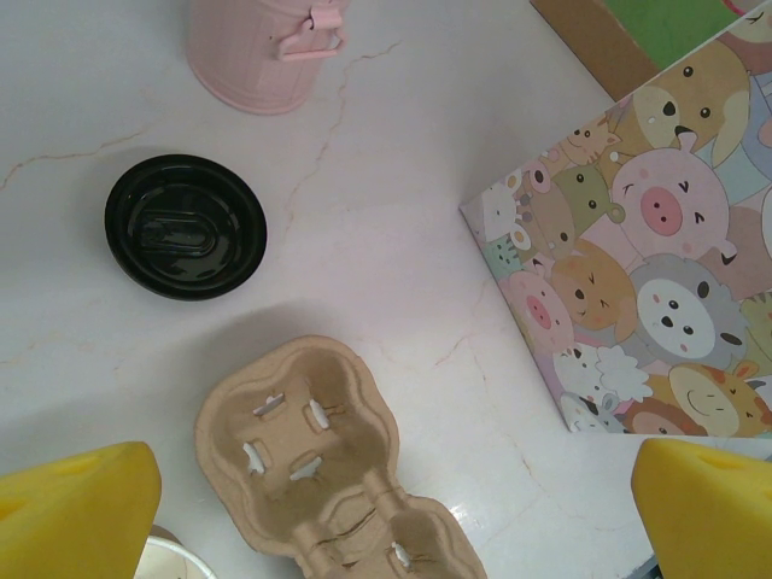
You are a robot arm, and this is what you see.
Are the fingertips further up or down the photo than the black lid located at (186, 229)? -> The fingertips are further down in the photo.
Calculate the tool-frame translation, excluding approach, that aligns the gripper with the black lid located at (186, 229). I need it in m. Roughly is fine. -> It's 0.13 meters left and 0.02 meters down.
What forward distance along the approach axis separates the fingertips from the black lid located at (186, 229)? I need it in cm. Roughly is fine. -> About 21 centimeters along the axis.
